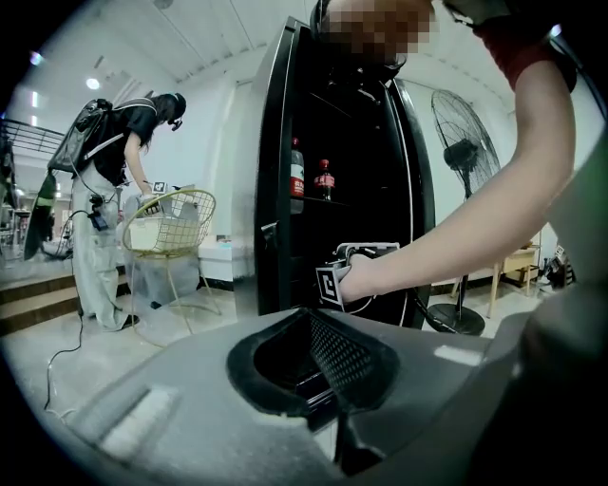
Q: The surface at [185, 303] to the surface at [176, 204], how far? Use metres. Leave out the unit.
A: 0.773
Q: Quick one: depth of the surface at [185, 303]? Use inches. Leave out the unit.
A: 34.4
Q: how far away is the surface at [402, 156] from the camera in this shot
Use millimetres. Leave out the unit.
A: 294
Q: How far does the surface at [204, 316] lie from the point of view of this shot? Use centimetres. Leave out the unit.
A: 78.9
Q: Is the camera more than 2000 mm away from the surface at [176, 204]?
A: No.
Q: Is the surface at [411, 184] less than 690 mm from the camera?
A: Yes.
